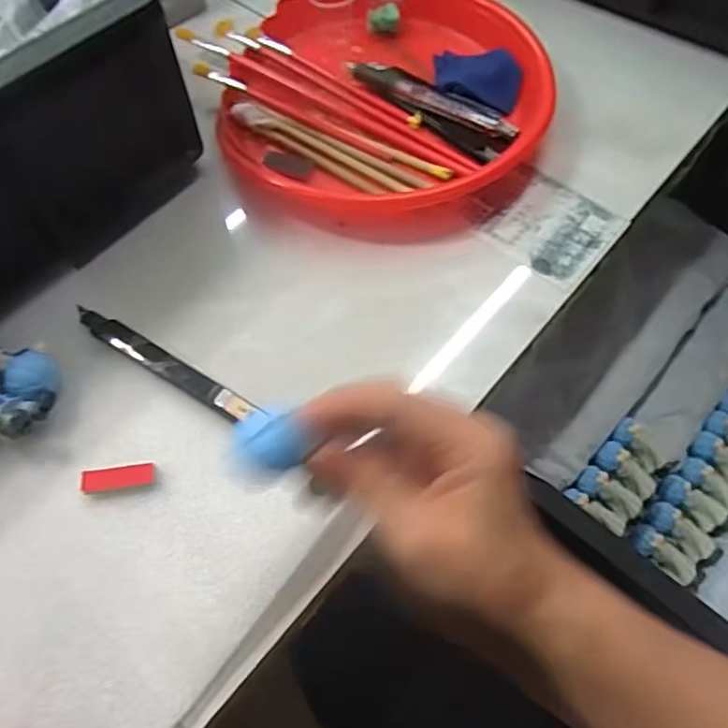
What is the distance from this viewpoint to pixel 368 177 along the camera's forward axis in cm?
41.7

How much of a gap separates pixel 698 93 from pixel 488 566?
434 mm

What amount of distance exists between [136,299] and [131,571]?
0.16 meters

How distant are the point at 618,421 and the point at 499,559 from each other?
1.154ft

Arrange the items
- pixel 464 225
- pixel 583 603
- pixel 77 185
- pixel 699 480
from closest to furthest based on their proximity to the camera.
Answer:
pixel 583 603 → pixel 77 185 → pixel 464 225 → pixel 699 480

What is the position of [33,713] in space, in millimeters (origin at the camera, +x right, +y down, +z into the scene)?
(-148, 156, 263)

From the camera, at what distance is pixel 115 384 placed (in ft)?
1.12

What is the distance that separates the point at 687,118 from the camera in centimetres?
45.2

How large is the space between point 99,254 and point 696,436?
537mm

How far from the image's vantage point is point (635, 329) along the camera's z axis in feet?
1.86

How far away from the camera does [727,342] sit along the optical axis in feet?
1.97

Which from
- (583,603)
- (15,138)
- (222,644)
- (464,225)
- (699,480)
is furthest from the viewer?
(699,480)

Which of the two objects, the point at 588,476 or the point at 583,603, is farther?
the point at 588,476

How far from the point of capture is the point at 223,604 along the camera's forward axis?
283 millimetres

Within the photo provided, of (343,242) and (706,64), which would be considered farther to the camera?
(706,64)

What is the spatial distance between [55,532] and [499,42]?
464mm

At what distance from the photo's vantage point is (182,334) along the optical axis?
358 mm

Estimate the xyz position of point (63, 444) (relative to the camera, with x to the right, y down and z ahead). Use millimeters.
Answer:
(-167, 45, 327)

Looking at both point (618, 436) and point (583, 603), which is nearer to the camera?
point (583, 603)

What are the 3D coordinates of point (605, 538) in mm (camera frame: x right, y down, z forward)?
(191, 138, 464)

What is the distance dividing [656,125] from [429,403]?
0.35 metres

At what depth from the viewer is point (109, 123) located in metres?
0.35

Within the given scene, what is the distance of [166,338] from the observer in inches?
13.92
